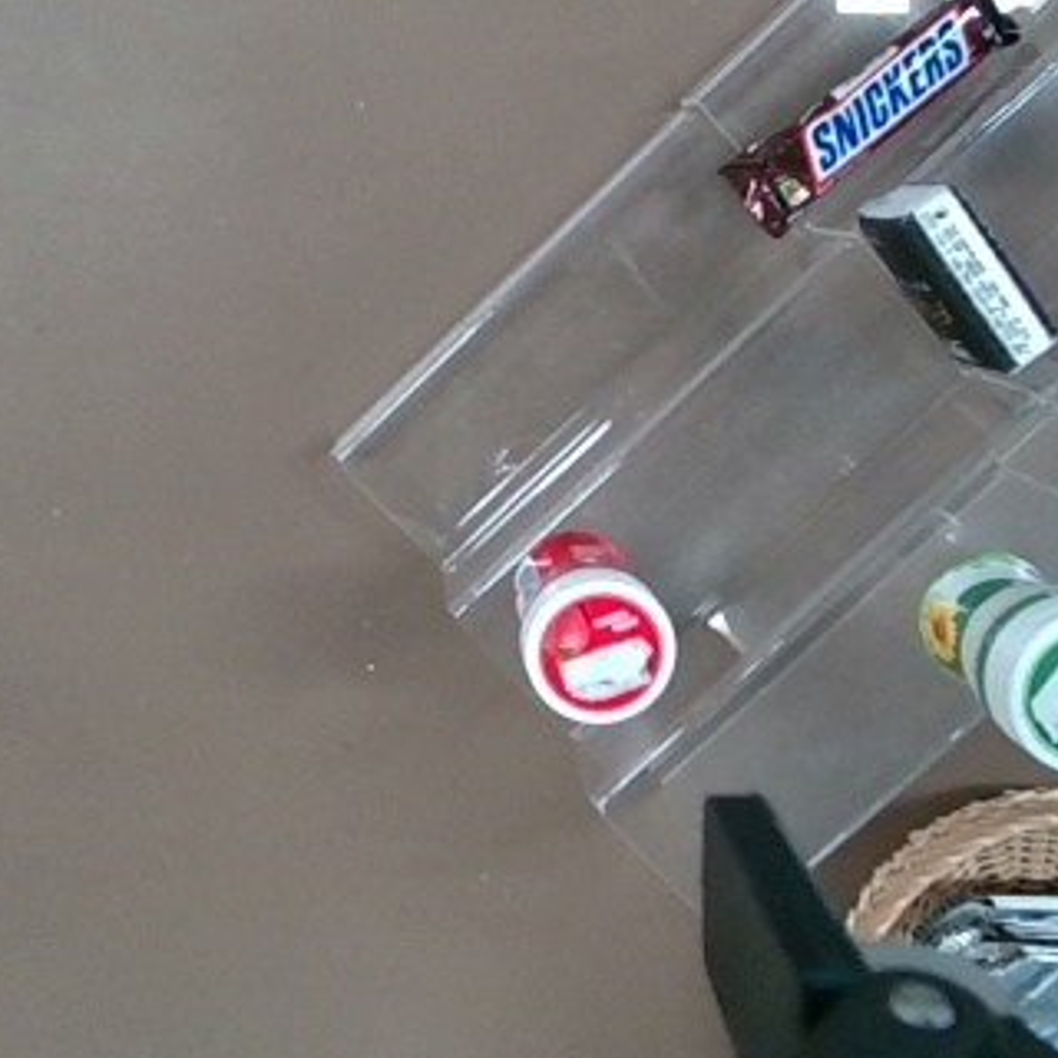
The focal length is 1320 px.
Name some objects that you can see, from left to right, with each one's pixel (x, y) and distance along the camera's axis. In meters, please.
- white bottle red label: [600, 646]; 0.427 m
- small black box: [940, 252]; 0.454 m

